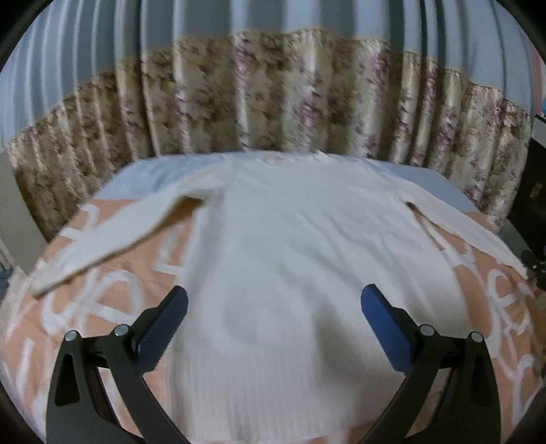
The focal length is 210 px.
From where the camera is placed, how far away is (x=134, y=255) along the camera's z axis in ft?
0.876

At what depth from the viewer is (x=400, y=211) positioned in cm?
33.7

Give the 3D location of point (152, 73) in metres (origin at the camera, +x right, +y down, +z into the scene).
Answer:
(-0.448, -0.556, 0.531)

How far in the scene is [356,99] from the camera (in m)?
0.601

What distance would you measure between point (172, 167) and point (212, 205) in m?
0.247

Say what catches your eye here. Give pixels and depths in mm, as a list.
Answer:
- floral curtain (273,102): 680 mm
- bed (113,273): 235 mm

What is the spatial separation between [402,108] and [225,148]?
27.84 inches

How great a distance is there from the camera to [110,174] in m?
0.821

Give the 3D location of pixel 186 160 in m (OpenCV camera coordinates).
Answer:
(-0.240, -0.178, 0.531)

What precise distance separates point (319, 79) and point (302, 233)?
0.519m

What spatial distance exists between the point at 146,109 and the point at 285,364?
91.2cm

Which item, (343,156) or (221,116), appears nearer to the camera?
(343,156)

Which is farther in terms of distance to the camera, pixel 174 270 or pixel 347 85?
pixel 347 85

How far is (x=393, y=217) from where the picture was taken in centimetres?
32.9

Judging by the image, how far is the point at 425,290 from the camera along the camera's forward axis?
0.209 metres

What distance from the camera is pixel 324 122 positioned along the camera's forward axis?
62.4cm

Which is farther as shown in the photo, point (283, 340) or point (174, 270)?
point (174, 270)

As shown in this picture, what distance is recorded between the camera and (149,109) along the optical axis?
61.1 centimetres
